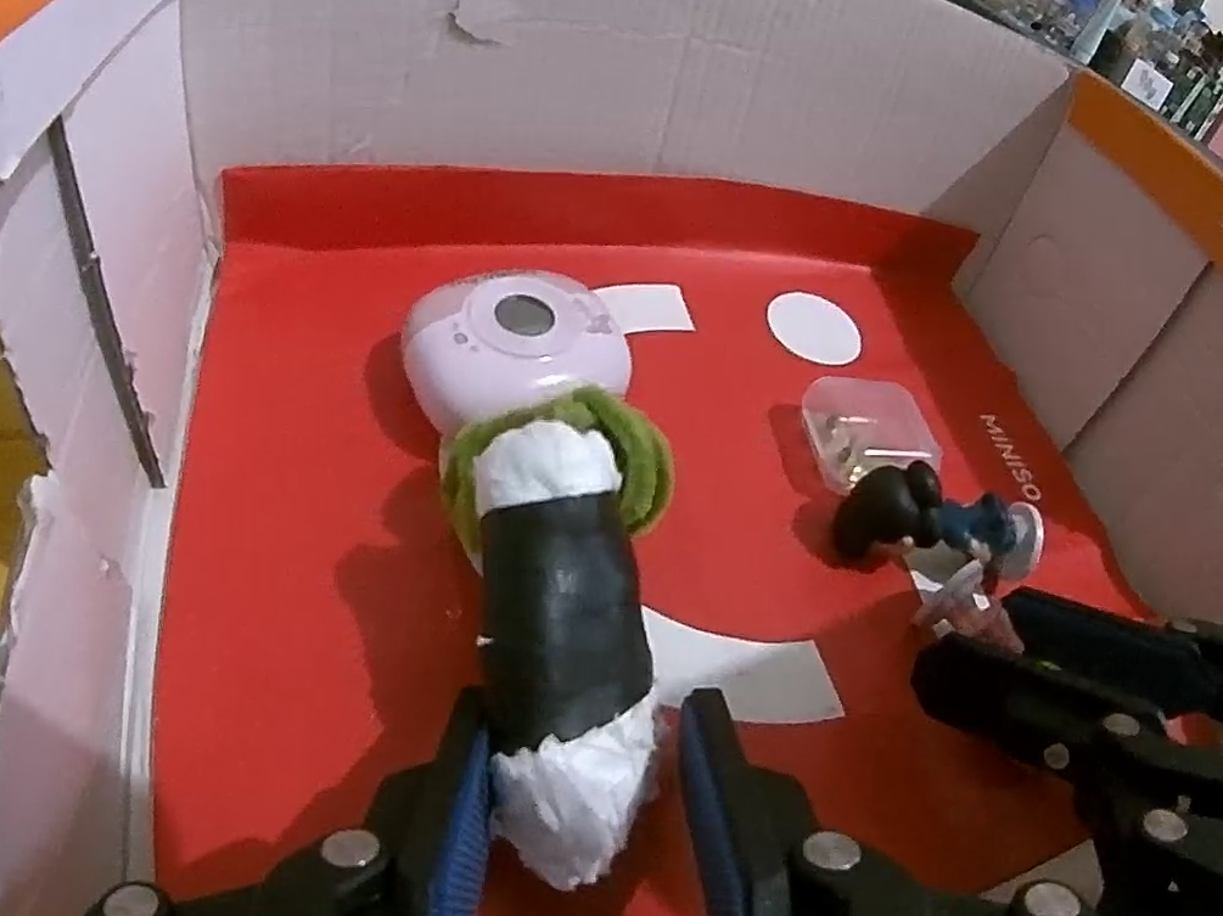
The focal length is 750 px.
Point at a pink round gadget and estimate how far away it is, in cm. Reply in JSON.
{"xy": [516, 348], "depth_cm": 15.6}
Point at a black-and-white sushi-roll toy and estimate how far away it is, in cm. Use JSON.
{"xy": [568, 616], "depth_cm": 10.8}
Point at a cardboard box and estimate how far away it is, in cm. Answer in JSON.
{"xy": [344, 80], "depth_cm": 16.0}
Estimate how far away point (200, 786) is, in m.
0.111
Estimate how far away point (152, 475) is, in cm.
14.2
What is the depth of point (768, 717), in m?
0.141
